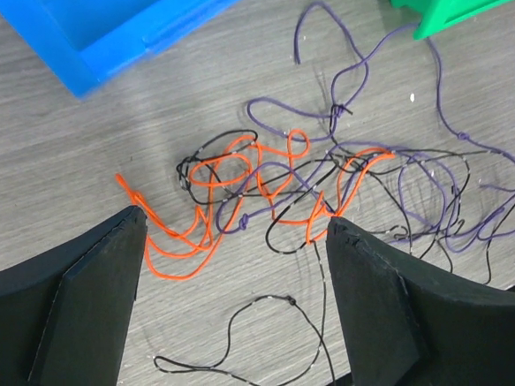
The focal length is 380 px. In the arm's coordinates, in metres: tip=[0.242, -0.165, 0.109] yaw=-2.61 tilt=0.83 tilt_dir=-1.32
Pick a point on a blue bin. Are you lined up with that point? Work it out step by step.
Blue bin: pixel (98, 14)
Going straight down, the gripper lands at: (192, 192)
Offset right in the picture ≈ -0.054 m
Offset up in the picture ≈ 0.102 m
Picture right, in the arm's axes = (cos(yaw), sin(yaw)) = (cos(-2.61), sin(-2.61)) = (-0.862, -0.507)
Picture up, in the arm's axes = (-sin(yaw), cos(yaw)) = (0.507, -0.862)
Move = offset right * picture right + offset up * picture up = -0.054 * (-0.862, -0.507) + 0.102 * (0.507, -0.862) = (0.098, -0.061) m
Target = tip + move = (0.242, -0.165) + (0.098, -0.061) = (0.340, -0.226) m
Distance to move = sqrt(0.098^2 + (-0.061)^2) = 0.115 m
Lined up (within 0.02 m)? 0.115 >= 0.02, so no
